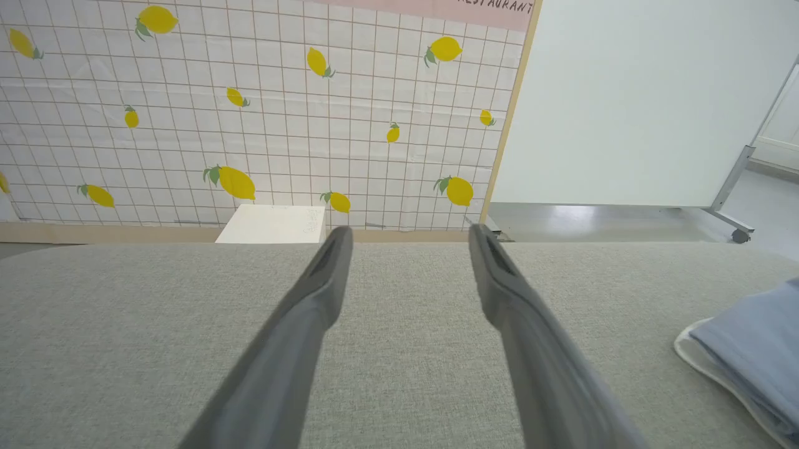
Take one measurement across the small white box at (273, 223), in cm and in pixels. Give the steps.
Real span ≈ 23.2 cm
Edge pixels: (227, 223), (323, 225)
Span in the image = √((323 − 227)² + (225 − 223)²) = 96 px
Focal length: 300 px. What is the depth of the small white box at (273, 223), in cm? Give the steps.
Distance from the camera = focal length × real span / span in the image = 300 × 23.2 / 96 = 72.5 cm
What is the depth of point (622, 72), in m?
0.94
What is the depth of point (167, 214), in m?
0.80
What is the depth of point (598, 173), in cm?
112.5
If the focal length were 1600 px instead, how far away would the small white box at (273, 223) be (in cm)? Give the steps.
Distance from the camera = focal length × real span / span in the image = 1600 × 23.2 / 96 = 386.7 cm
